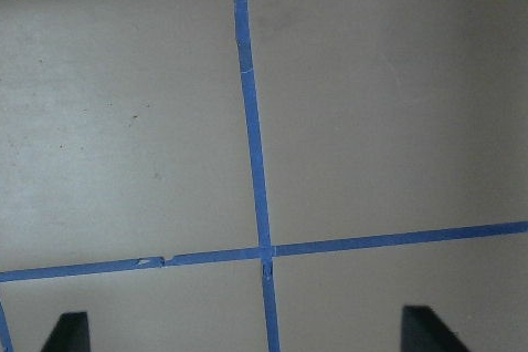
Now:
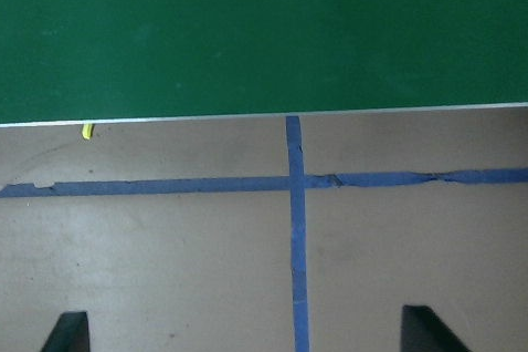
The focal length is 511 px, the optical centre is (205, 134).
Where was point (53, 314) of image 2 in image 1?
[24, 110]
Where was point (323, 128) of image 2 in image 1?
out of view
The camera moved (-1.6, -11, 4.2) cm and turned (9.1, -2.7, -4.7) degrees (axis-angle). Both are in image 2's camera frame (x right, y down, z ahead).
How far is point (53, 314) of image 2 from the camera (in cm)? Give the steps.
Match in image 1: (24, 110)
Lens distortion: small
Corrected for the turn = (24, 110) rotated by (-9.1, 2.7, 4.7) degrees = (49, 177)
Disparity in y = 177 − 314 = -137 px
Pixels from centre = 177 − 134 = 43 px
Depth = (focal length × move down − pixels from centre × move ahead) ÷ disparity = (511 × (-11) − 43 × 4.2) ÷ (-137) = (-5621 − 180.6) ÷ (-137) = -5801.6 ÷ (-137) = 42.3 cm
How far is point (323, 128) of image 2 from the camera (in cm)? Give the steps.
Match in image 1: out of view, so can't triangulate
Depth ≈ 38.9 cm
